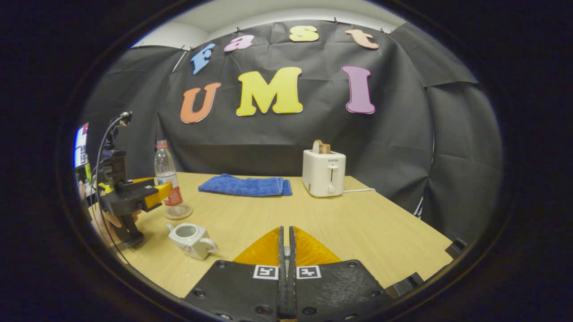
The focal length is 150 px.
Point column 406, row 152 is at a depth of 567 millimeters.
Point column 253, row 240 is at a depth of 277 millimeters.
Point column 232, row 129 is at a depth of 766 millimeters.
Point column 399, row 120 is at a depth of 539 millimeters.
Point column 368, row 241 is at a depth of 244 millimeters.
